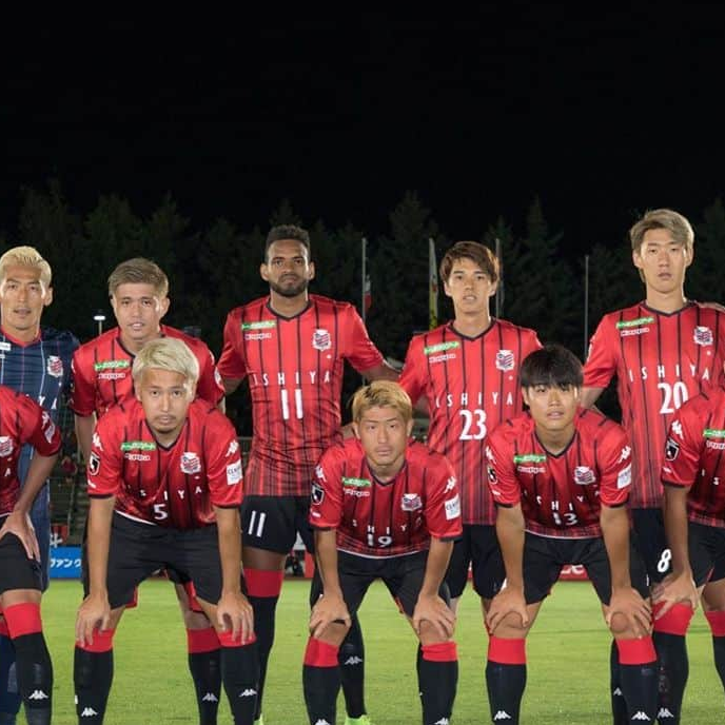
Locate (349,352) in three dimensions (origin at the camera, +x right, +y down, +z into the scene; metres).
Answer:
(-0.07, -0.05, 8.23)

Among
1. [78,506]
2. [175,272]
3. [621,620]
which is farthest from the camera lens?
[175,272]

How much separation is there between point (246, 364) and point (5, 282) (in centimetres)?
127

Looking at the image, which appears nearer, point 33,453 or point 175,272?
point 33,453

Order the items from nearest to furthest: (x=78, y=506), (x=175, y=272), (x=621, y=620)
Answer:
(x=621, y=620)
(x=78, y=506)
(x=175, y=272)

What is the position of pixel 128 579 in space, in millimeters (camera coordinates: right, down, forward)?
(-1060, 979, 7306)

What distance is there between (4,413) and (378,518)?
1.79 meters

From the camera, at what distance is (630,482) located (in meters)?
7.28

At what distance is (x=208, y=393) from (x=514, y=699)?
2.24m

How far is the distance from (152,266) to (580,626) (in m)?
10.8

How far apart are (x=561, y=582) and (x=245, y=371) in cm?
2130

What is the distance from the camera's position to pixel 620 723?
7.64m

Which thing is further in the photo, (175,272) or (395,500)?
(175,272)

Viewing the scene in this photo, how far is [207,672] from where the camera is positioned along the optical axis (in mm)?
7750

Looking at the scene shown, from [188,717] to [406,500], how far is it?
279 cm

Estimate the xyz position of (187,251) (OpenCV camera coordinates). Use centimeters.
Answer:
(-722, -456, 6711)

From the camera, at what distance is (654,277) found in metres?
7.65

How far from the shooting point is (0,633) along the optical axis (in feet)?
26.0

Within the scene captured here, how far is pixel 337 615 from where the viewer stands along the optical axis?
7231mm

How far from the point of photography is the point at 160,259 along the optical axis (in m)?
62.3

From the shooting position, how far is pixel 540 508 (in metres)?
7.25

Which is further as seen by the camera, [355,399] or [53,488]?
[53,488]

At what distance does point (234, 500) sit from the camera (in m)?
7.20
